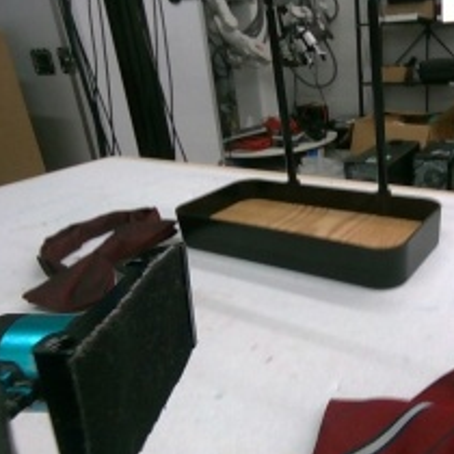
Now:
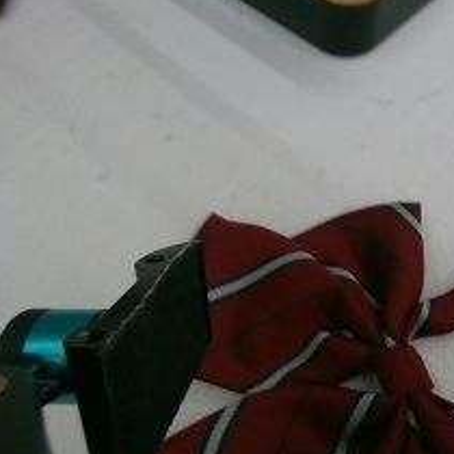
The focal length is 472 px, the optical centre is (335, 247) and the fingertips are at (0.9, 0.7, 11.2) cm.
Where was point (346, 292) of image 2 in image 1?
out of view
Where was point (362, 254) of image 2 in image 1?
out of view
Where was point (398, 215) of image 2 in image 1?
out of view
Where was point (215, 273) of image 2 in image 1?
[354, 440]
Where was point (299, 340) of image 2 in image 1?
out of view
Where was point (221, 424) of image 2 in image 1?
out of view
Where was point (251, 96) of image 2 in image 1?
[326, 322]
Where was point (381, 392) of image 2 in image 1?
out of view
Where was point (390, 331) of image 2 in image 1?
out of view
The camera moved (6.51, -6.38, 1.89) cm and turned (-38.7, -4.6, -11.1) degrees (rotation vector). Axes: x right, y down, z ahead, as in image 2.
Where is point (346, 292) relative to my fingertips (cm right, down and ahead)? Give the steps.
Match in image 1: out of view, so can't triangulate
Depth by eye ≈ 16.1 cm
Right of the camera = (x - centre x) * depth / focal length = (346 - 335) * 16.1 / 472 = 0.4 cm
Down from the camera = (y - centre y) * depth / focal length = (292 - 247) * 16.1 / 472 = 1.5 cm
From the fingertips = (right, down, depth) - fingertips = (0.4, 1.5, 16.1) - (0.9, 0.7, 11.2) = (-0.5, 0.8, 4.9) cm
Between the fingers? no
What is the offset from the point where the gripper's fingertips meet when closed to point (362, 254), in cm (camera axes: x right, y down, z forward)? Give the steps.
Match in image 1: out of view, so can't triangulate
Depth by eye ≈ 17.7 cm
Right of the camera = (x - centre x) * depth / focal length = (362 - 335) * 17.7 / 472 = 1.0 cm
Down from the camera = (y - centre y) * depth / focal length = (254 - 247) * 17.7 / 472 = 0.3 cm
From the fingertips = (right, down, depth) - fingertips = (1.0, 0.3, 17.7) - (0.9, 0.7, 11.2) = (0.1, -0.4, 6.5) cm
Between the fingers? no
